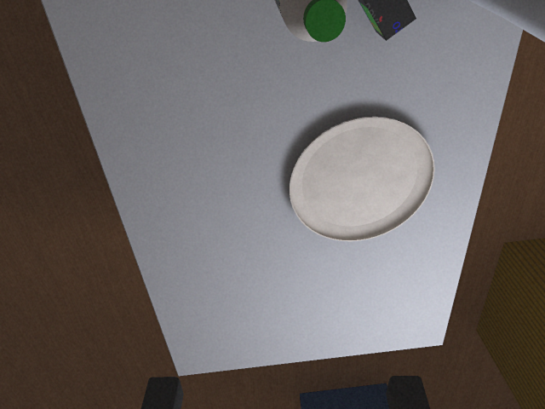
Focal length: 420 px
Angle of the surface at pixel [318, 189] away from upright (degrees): 90 degrees
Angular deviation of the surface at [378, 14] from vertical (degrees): 89 degrees
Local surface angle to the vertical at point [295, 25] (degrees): 24 degrees
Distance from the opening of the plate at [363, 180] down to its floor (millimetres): 13 mm
